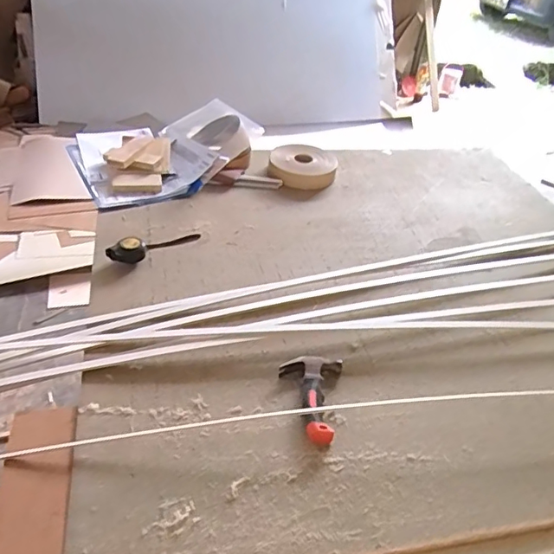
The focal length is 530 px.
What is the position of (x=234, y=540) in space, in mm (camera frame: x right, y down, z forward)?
(-53, 326, 653)

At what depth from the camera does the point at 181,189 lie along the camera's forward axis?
132.6cm

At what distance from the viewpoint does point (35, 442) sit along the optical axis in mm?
752

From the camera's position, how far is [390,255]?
1.19 meters

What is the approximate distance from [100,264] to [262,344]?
15.27 inches

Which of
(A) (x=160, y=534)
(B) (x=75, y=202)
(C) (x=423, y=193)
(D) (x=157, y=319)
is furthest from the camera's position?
(B) (x=75, y=202)

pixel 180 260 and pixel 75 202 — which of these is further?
pixel 75 202

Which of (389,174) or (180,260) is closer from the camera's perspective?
(180,260)

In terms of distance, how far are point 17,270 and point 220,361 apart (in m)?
1.68

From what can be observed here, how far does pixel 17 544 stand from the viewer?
626 mm

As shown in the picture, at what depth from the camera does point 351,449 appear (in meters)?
0.78

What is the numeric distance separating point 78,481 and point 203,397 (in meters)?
0.21

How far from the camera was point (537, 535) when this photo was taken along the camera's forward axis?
676 millimetres

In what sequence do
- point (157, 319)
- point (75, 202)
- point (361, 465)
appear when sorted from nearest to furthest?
point (361, 465) < point (157, 319) < point (75, 202)

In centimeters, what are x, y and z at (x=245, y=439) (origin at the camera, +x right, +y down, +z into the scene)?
(-4.6, 23.6, 76.8)

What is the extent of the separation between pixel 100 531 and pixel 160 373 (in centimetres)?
26.0

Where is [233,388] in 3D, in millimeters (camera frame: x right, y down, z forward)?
(-70, 179, 851)

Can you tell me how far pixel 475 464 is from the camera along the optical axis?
77.4 centimetres

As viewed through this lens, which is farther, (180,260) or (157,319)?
(180,260)

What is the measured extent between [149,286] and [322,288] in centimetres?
33.9

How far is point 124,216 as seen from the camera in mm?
1231

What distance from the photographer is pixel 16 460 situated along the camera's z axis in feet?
2.33

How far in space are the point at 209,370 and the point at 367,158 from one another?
3.171ft
